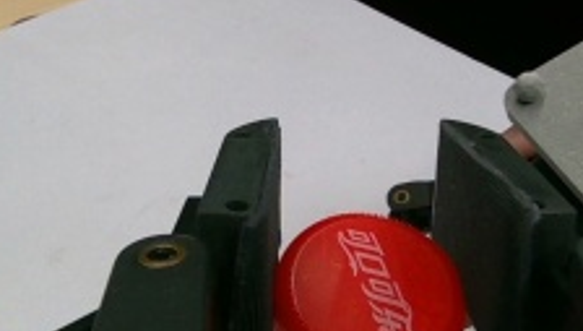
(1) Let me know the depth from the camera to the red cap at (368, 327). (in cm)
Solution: 8.6
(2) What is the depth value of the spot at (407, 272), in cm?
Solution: 9.3
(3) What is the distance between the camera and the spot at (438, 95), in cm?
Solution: 47.7
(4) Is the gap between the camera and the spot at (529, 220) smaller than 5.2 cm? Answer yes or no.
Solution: no
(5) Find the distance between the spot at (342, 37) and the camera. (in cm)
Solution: 51.9
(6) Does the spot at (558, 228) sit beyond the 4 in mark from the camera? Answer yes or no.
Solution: no
